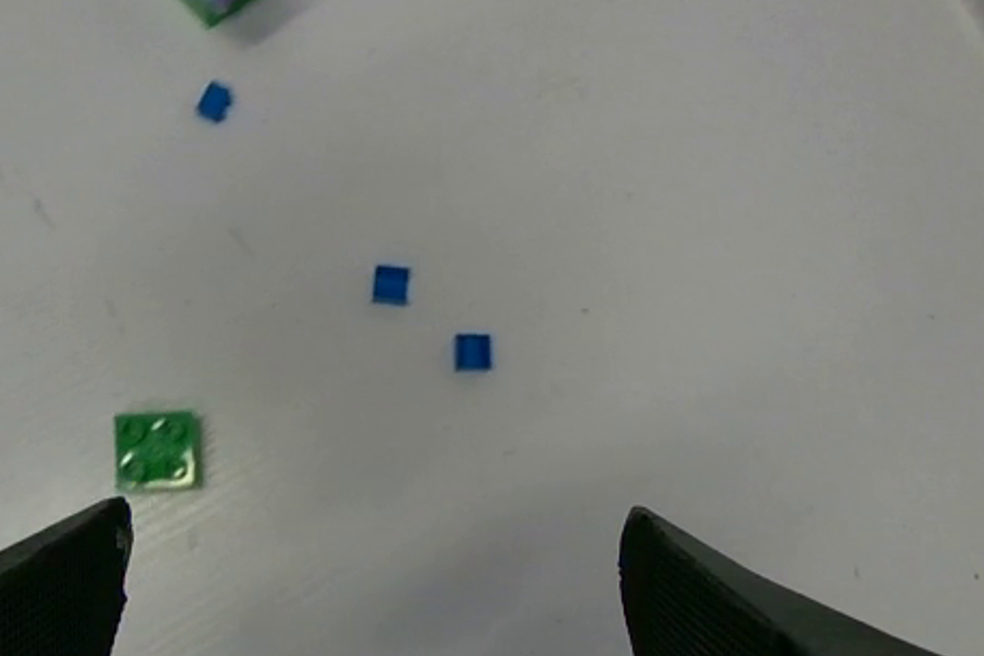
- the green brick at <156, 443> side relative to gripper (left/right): left
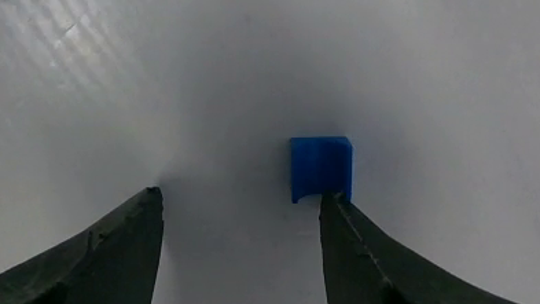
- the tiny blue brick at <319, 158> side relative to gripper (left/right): right
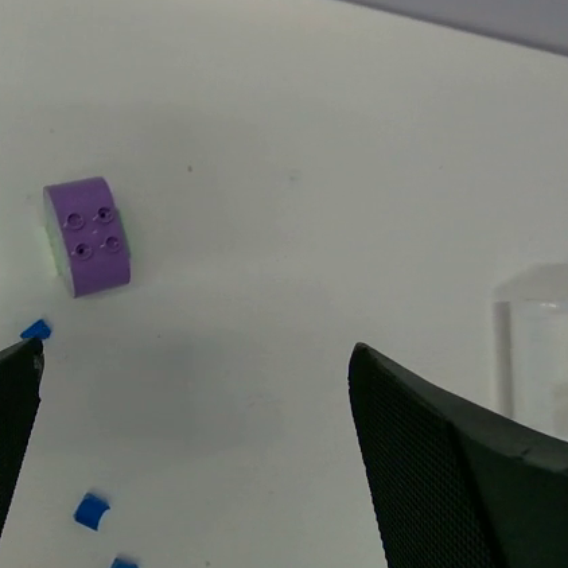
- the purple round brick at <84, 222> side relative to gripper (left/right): left
